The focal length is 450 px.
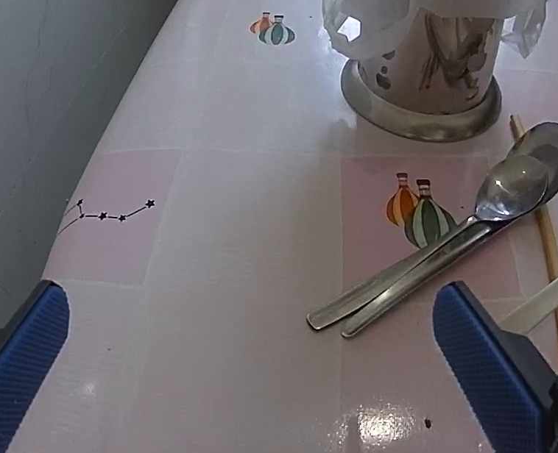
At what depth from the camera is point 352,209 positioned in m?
0.25

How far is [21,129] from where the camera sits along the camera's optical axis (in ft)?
1.66

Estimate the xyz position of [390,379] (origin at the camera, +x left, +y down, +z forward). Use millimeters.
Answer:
(-51, 71, 197)

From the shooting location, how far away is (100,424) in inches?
7.33

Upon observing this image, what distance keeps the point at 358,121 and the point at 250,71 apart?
0.320ft

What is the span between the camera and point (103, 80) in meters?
0.69

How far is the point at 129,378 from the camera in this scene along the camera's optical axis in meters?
0.20

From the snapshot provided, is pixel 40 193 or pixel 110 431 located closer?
pixel 110 431

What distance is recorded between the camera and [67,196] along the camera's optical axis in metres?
0.64

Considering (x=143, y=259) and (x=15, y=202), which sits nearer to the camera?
(x=143, y=259)

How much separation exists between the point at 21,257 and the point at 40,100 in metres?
0.21

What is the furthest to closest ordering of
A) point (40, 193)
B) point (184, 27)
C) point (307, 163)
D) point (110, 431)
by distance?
point (40, 193) → point (184, 27) → point (307, 163) → point (110, 431)

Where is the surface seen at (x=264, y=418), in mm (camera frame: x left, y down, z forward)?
(5, 86, 190)

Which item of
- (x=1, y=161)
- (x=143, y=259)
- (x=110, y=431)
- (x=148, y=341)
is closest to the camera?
(x=110, y=431)

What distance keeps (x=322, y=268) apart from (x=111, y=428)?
0.429ft

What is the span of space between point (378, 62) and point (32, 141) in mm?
474

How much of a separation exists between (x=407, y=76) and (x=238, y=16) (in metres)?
0.20

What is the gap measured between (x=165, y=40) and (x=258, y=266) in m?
0.25

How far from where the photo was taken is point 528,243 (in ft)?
0.75

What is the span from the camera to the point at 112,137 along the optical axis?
300 mm

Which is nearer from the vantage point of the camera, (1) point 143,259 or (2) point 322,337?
(2) point 322,337

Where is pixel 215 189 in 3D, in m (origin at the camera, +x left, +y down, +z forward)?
(0.038, -0.022, 0.266)

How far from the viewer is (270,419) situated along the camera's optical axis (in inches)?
7.45
